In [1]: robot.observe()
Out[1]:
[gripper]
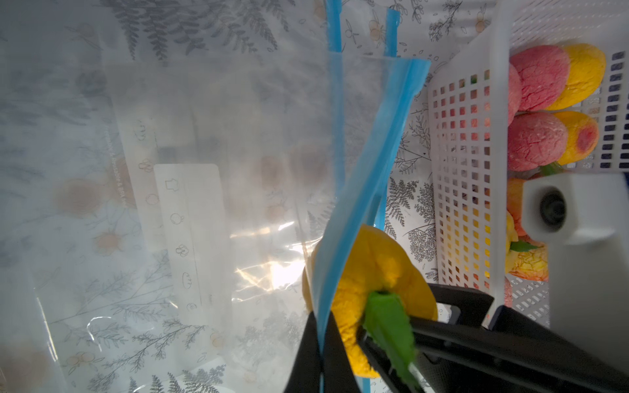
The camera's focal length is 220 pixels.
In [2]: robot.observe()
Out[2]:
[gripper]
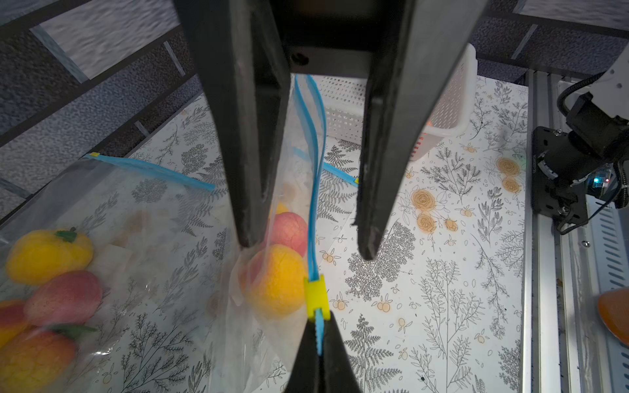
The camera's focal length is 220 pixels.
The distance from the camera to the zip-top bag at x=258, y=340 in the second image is 280 mm.
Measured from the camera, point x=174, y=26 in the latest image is 479 mm away.
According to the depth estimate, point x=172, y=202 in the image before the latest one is 192 mm from the camera.
